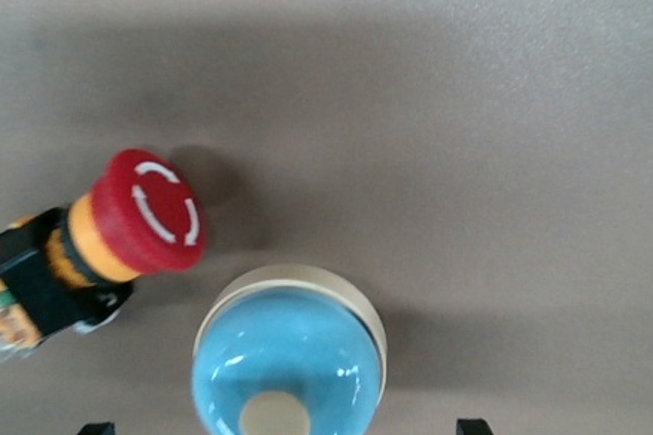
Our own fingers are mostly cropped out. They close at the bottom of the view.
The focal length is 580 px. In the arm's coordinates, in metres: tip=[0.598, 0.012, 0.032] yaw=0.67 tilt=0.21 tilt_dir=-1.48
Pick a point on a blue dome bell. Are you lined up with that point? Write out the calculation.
Blue dome bell: at (288, 367)
Going straight down, the gripper lands at: (286, 431)
Gap right in the picture: about 0.002 m
Gap up in the picture: about 0.020 m
Picture right, in the arm's axes = (cos(yaw), sin(yaw)) = (cos(0.67), sin(0.67)) = (0.784, 0.621)
Picture up, in the arm's axes = (-sin(yaw), cos(yaw)) = (-0.621, 0.784)
Move = gap right * picture right + gap up * picture up = 0.002 * (0.784, 0.621) + 0.020 * (-0.621, 0.784) = (-0.011, 0.017) m
New position = tip + move = (0.598, 0.012) + (-0.011, 0.017) = (0.587, 0.029) m
Distance to move = sqrt((-0.011)^2 + 0.017^2) = 0.02025 m
Lined up (within 0.02 m)? 0.02025 >= 0.02, so no
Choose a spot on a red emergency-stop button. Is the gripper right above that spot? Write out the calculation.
Red emergency-stop button: at (67, 255)
Going straight down, the gripper lands at: (286, 431)
Gap right in the picture: about -0.063 m
Gap up in the picture: about 0.048 m
Picture right, in the arm's axes = (cos(yaw), sin(yaw)) = (cos(0.67), sin(0.67)) = (0.784, 0.621)
Picture up, in the arm's axes = (-sin(yaw), cos(yaw)) = (-0.621, 0.784)
Move = gap right * picture right + gap up * picture up = -0.063 * (0.784, 0.621) + 0.048 * (-0.621, 0.784) = (-0.079, -0.001) m
New position = tip + move = (0.598, 0.012) + (-0.079, -0.001) = (0.519, 0.011) m
Distance to move = sqrt((-0.079)^2 + (-0.001)^2) = 0.079 m
Lined up (within 0.02 m)? 0.079 >= 0.02, so no
